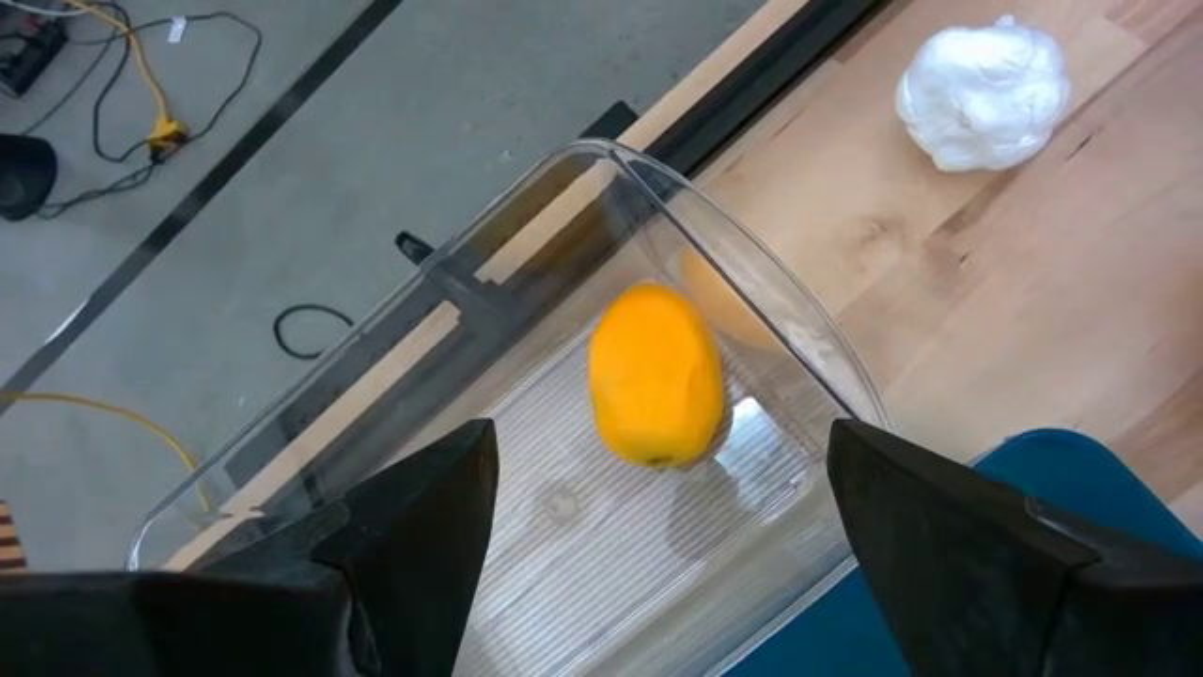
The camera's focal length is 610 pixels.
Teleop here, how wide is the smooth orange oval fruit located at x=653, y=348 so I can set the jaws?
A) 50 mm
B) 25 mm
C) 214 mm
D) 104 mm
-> A
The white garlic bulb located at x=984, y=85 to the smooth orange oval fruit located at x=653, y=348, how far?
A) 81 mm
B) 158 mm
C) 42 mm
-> B
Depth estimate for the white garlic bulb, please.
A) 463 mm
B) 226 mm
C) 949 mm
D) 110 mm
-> B
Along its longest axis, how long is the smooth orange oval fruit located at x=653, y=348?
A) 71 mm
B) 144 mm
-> A
